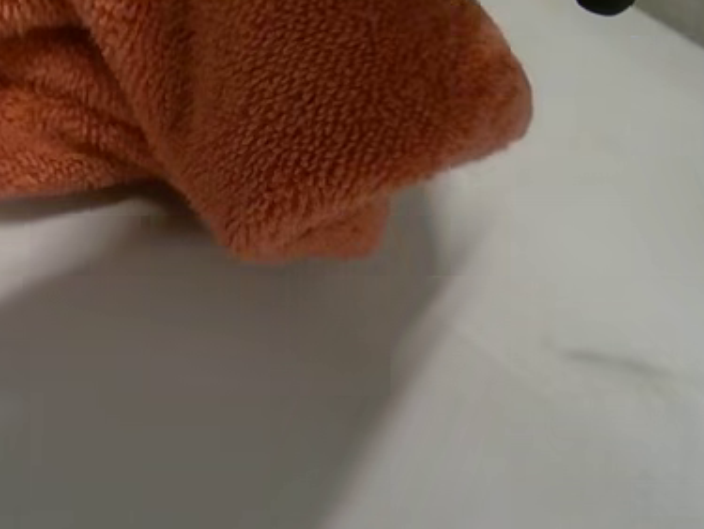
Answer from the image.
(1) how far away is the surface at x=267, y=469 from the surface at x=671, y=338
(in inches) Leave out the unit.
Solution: 6.6
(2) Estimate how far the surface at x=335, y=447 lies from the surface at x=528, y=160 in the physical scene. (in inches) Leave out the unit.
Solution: 7.5
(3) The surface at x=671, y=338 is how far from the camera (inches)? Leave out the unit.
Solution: 10.3
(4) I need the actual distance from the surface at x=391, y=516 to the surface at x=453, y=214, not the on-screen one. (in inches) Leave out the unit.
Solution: 4.9
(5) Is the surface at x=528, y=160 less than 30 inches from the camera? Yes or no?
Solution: Yes
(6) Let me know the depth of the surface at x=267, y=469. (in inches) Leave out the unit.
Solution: 6.0
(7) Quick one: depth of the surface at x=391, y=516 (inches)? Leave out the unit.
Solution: 6.2
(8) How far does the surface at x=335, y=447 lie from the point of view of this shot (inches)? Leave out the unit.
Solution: 6.4
